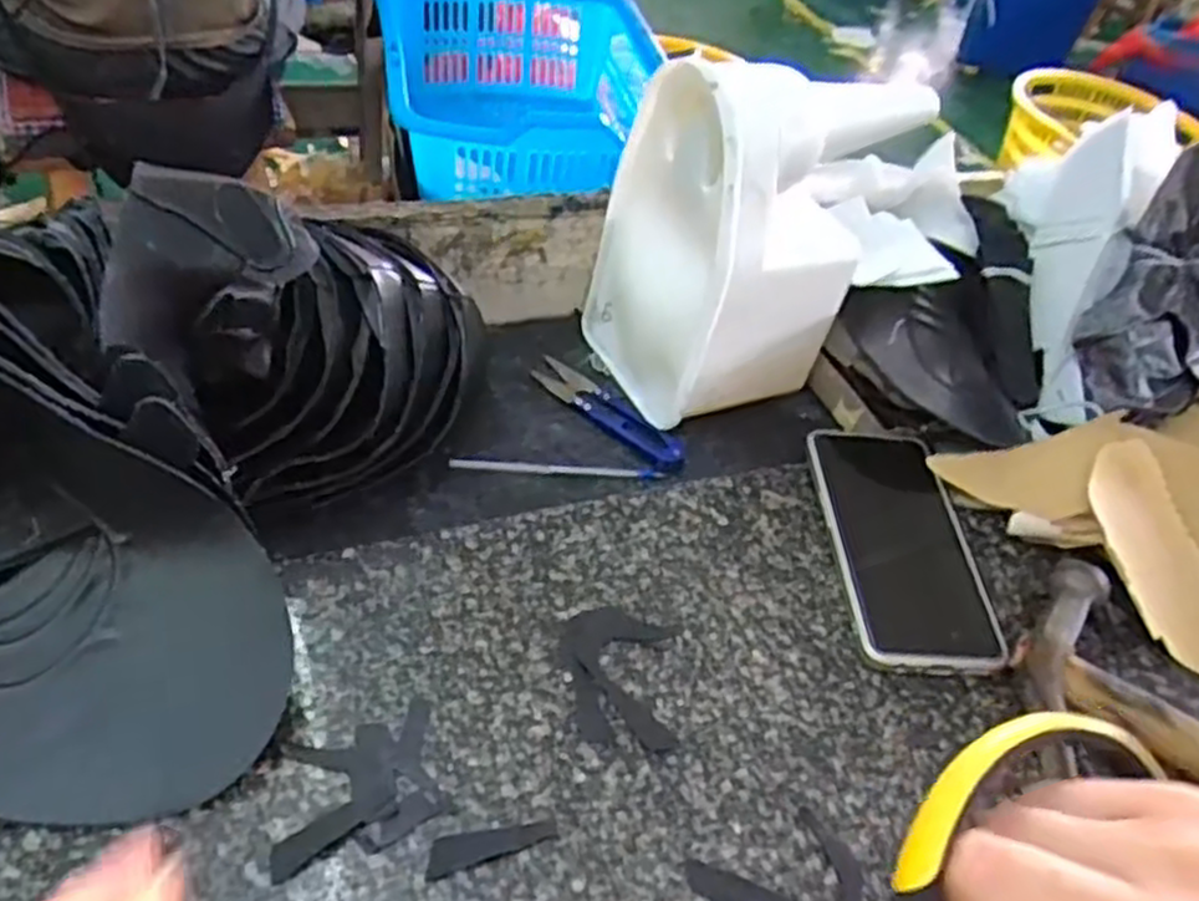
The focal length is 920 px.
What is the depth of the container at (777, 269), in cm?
56.8
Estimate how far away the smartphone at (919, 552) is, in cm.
51.5
